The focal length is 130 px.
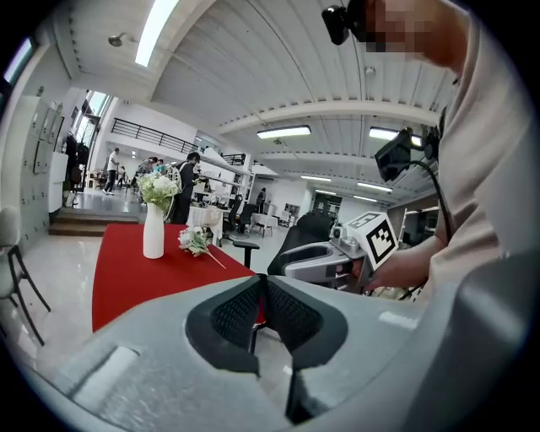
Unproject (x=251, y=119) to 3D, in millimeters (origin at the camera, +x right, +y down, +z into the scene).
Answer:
(-335, -2074, 2427)

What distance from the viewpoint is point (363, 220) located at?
183mm

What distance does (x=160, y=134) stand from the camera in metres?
5.372

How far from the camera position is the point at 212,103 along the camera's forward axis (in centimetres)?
206.5

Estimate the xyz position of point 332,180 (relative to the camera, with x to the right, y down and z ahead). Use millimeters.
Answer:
(2528, -1267, 4579)

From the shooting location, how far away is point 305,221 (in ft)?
3.843

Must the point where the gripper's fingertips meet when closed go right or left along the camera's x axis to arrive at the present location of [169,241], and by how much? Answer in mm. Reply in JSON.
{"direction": "left", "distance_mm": 574}

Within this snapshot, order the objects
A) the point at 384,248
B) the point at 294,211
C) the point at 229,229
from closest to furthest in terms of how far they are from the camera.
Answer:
1. the point at 384,248
2. the point at 229,229
3. the point at 294,211

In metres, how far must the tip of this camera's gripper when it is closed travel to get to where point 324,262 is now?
0.098

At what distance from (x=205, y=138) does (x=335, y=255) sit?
9947mm

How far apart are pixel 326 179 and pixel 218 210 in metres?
4.128

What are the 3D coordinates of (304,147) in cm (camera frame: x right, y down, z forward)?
(107.2, -191.9, 337.2)

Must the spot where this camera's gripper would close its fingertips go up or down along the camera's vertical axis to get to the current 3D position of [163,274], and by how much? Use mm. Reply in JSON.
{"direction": "down", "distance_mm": 175}

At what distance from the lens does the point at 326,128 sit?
2.246 m

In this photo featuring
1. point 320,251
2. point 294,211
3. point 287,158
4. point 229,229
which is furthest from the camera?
point 294,211

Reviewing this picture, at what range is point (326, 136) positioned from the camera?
253.1 centimetres

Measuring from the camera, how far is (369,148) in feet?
7.644

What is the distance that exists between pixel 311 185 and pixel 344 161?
1.911 metres

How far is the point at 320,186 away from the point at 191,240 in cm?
528.3

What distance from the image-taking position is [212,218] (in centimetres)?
223.9

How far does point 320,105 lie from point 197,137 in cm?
866.0

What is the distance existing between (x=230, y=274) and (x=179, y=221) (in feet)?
6.270

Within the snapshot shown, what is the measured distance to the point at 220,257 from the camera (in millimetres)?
641

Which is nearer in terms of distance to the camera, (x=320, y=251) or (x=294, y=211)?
(x=320, y=251)

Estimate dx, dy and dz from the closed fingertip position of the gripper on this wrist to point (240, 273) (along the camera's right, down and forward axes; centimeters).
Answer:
(-12.8, 22.4, 43.6)

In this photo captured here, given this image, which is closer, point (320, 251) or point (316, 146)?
point (320, 251)
